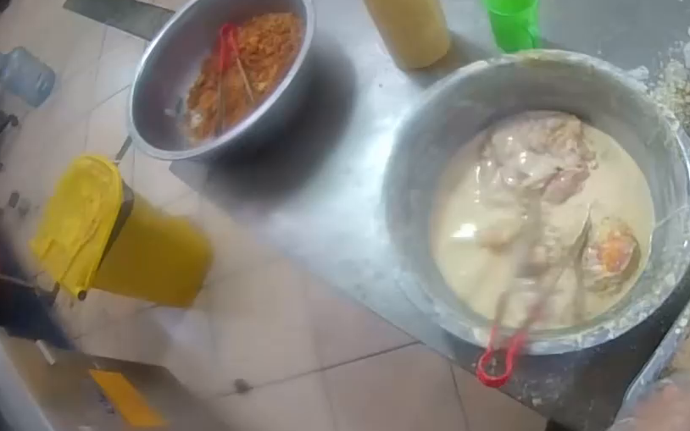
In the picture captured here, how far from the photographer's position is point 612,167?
0.633m

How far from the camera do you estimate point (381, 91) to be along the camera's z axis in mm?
847

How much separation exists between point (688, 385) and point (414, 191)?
0.414 meters

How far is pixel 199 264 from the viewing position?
1.879m

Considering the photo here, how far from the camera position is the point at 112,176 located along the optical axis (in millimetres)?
1566

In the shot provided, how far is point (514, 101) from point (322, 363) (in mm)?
1164

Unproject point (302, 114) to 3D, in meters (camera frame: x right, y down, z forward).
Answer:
(-0.075, -0.166, 0.862)

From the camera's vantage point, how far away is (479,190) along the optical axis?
0.676m

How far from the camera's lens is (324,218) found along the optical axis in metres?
0.821

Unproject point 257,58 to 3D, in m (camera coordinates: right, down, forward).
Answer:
(-0.175, -0.288, 0.939)

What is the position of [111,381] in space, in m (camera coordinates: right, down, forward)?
(-0.668, 0.421, 1.280)

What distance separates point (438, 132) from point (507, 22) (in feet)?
0.639

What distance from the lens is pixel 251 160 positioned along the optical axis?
89.7 cm

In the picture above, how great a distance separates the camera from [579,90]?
1.968 ft

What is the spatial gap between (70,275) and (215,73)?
87.0cm

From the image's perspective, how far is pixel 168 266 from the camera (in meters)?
1.861
